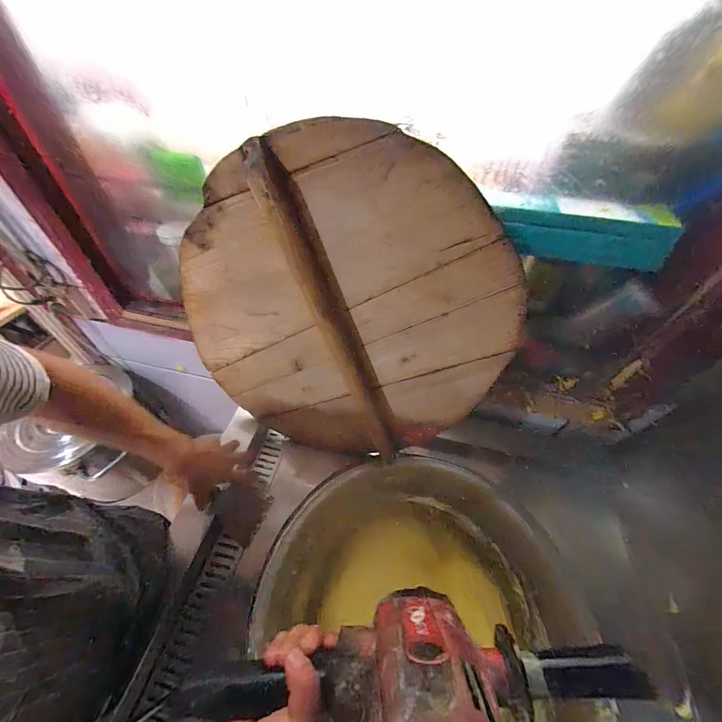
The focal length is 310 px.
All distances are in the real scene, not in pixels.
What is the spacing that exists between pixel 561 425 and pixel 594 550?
27.0 cm

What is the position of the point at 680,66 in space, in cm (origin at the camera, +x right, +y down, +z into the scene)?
(42.2, -38.9, 41.6)

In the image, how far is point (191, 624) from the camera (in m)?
0.487

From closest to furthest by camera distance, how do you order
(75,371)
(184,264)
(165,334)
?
(75,371) < (184,264) < (165,334)

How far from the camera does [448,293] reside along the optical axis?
0.467 metres

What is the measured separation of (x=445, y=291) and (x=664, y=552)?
2.171 ft

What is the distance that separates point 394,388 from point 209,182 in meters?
0.425

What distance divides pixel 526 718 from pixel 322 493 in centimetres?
40.3

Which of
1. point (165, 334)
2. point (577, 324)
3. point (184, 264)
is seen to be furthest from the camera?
point (165, 334)

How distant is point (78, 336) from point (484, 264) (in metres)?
0.982

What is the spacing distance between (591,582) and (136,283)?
1.155 metres

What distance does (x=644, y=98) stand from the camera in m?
0.450

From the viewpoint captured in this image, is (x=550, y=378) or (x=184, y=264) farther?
(x=550, y=378)

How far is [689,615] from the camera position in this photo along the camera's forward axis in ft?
1.780

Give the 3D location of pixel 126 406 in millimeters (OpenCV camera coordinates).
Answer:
(-333, 64, 447)

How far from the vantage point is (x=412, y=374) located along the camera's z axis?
549 millimetres

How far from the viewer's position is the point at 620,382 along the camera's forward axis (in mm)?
575

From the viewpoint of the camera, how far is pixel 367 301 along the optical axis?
1.614 ft

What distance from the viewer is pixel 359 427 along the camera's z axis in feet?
2.088

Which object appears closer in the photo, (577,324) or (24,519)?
(24,519)

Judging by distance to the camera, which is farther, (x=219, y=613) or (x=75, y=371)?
(x=219, y=613)

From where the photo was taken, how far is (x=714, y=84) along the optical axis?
43.0 cm

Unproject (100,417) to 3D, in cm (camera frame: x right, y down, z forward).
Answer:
(-35.1, 7.6, 42.3)
